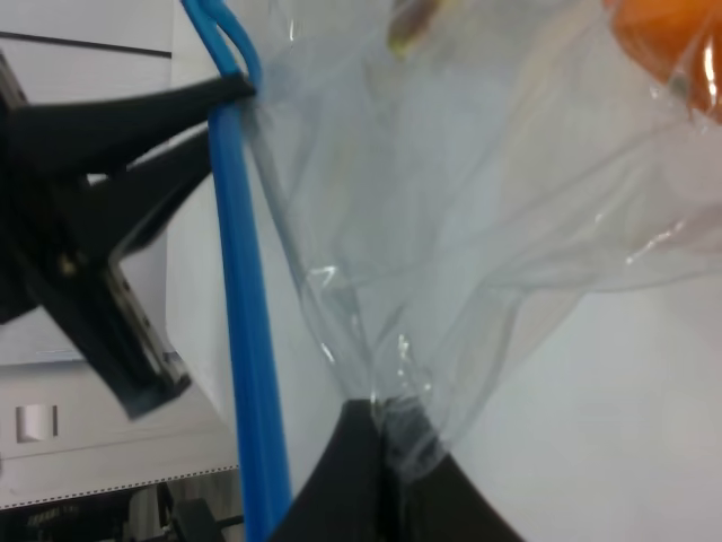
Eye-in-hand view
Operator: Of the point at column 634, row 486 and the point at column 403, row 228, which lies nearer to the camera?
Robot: Should be the point at column 634, row 486.
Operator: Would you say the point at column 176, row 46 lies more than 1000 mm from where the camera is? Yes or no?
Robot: No
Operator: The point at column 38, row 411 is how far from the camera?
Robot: The depth is 1261 mm.
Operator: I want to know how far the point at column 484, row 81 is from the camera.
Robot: It's about 329 mm away.
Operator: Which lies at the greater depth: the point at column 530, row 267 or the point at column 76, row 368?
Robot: It would be the point at column 76, row 368.
